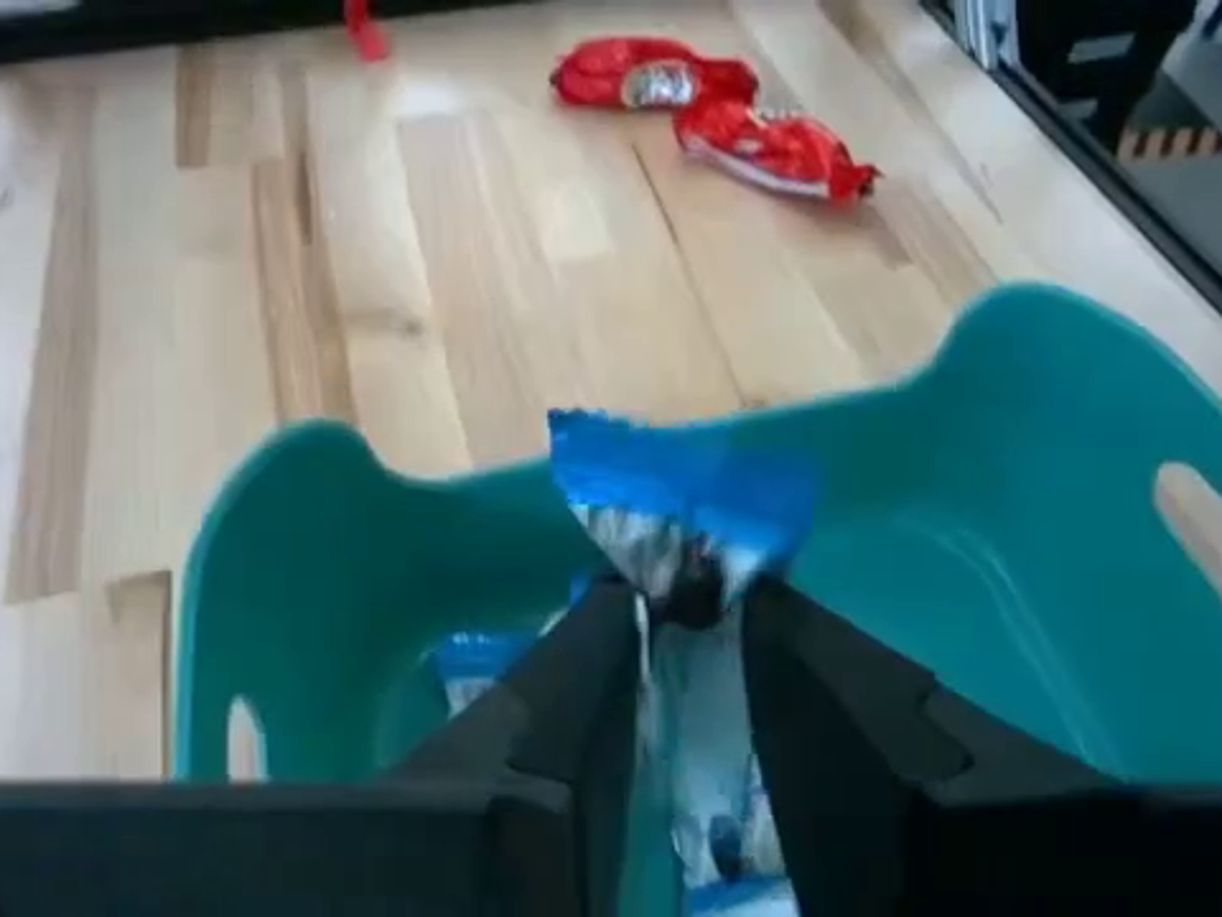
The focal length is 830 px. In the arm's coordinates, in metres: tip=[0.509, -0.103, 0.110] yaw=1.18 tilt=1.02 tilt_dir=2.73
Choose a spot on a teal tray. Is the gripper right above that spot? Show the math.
Teal tray: at (1014, 510)
Going straight down, the gripper lands at: (692, 610)
Gap right in the image ≈ 0.096 m
Gap up in the image ≈ 0.073 m
Image right, in the arm's axes = (cos(yaw), sin(yaw)) = (cos(1.18), sin(1.18)) = (0.381, 0.925)
Image up, in the arm's axes = (-sin(yaw), cos(yaw)) = (-0.925, 0.381)
Move = gap right · image right + gap up · image up = 0.096 · (0.381, 0.925) + 0.073 · (-0.925, 0.381) = (-0.031, 0.117) m
New position = tip + move = (0.509, -0.103) + (-0.031, 0.117) = (0.478, 0.014) m
Distance to move = √((-0.031)² + 0.117²) = 0.121 m
Lined up (within 0.02 m)? 0.121 ≥ 0.02, so no
